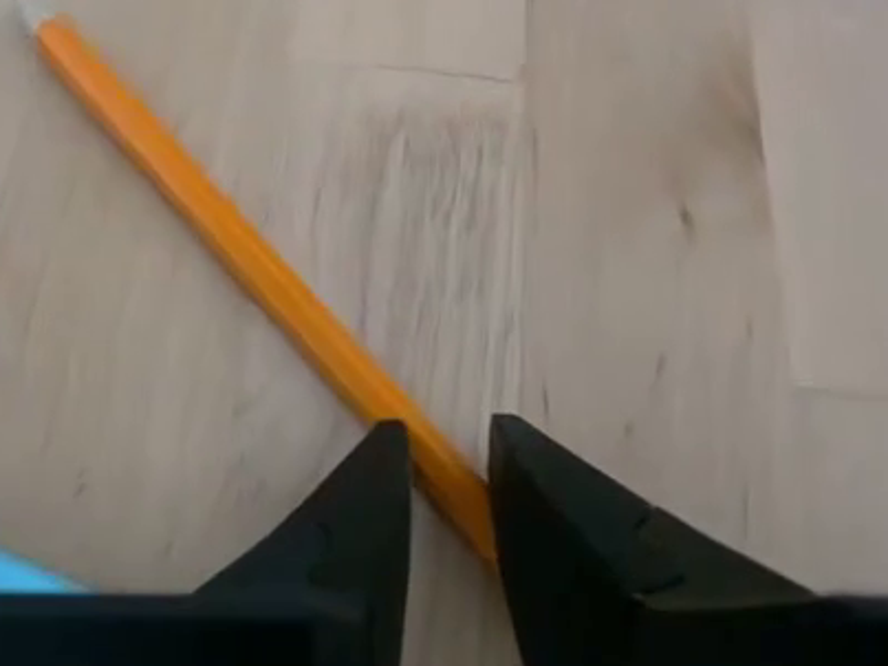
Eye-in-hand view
<question>Is more or less of the sharpened point at (20, 3) found on the photo's right half than on its left half?
[A] more [B] less</question>
<answer>B</answer>
<question>To line the orange pencil at (197, 210) up vertically with the sharpened point at (20, 3) in the picture, must the orange pencil at (197, 210) slide to the left?
[A] no [B] yes</question>
<answer>B</answer>
<question>If a pan meant to centre the orange pencil at (197, 210) went the wrong way, which edge of the view would the orange pencil at (197, 210) drift toward, left or right?
[A] right [B] left</question>
<answer>B</answer>
<question>In a Cartesian frame with y pointing up over the image, would subtracting the y of the orange pencil at (197, 210) from the y of the shaft at (358, 371) give a negative or positive number?
[A] positive [B] negative</question>
<answer>B</answer>
<question>If this photo were turned upside down, which would then appear higher in it: the sharpened point at (20, 3) or the shaft at (358, 371)?
[A] the sharpened point [B] the shaft</question>
<answer>B</answer>
